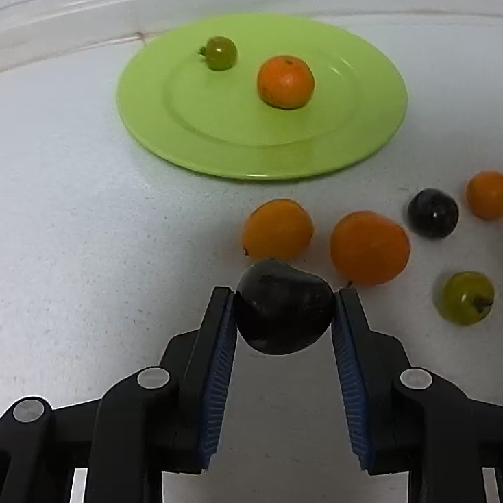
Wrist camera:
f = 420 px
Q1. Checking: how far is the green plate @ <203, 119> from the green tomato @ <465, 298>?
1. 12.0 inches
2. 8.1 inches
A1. 2

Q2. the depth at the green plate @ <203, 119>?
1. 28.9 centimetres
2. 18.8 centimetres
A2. 1

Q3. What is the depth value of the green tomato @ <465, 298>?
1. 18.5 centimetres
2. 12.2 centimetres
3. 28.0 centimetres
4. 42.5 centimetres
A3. 1

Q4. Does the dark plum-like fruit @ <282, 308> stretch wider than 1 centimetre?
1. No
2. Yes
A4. 2

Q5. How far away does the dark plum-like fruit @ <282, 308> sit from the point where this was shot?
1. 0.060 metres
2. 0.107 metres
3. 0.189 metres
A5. 2

